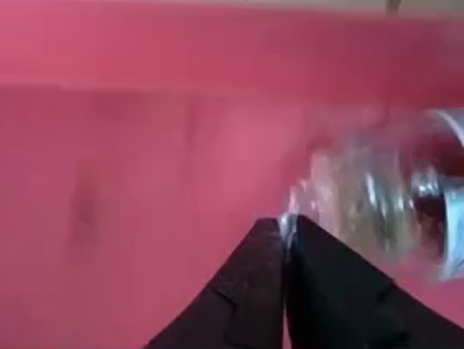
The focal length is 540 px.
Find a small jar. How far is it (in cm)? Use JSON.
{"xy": [463, 195], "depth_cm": 11.1}
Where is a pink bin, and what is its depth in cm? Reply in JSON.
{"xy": [41, 145], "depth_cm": 15.1}
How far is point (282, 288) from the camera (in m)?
0.075
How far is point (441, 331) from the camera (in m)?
0.063
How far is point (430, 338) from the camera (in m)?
0.061
